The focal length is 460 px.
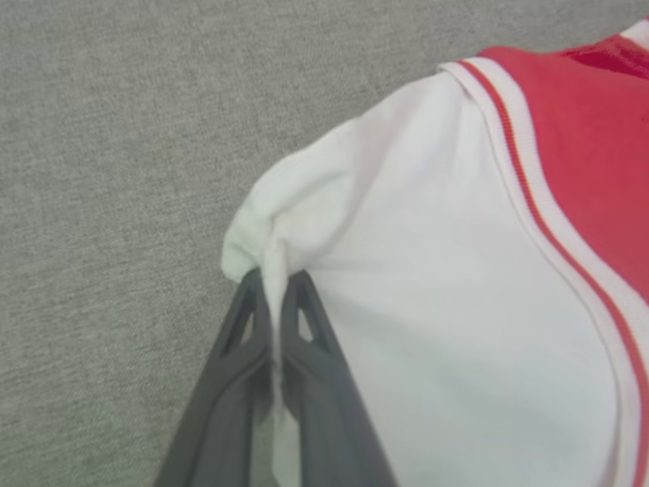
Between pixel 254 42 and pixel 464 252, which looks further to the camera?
pixel 254 42

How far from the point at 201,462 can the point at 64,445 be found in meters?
0.089

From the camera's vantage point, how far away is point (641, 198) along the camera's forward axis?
0.154 m

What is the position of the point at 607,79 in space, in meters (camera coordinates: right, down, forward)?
(0.102, -0.059, 0.171)

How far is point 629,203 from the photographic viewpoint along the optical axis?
153 millimetres

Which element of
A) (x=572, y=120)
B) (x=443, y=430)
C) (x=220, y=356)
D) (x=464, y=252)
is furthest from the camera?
(x=572, y=120)

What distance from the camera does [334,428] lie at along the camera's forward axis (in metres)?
0.066

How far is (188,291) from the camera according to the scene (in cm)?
13.9

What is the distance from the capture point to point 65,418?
0.409 feet

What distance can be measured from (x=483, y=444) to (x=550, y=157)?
94 mm

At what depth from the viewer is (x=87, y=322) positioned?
5.25 inches

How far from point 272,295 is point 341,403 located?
0.095 ft

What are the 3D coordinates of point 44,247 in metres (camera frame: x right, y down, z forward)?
(-0.088, 0.001, 0.140)

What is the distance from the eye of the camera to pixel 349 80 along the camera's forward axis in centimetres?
17.1

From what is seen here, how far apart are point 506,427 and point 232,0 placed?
0.176m

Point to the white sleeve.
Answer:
(415, 298)

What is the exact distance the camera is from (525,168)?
0.153 meters

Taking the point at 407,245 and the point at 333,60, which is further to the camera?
the point at 333,60
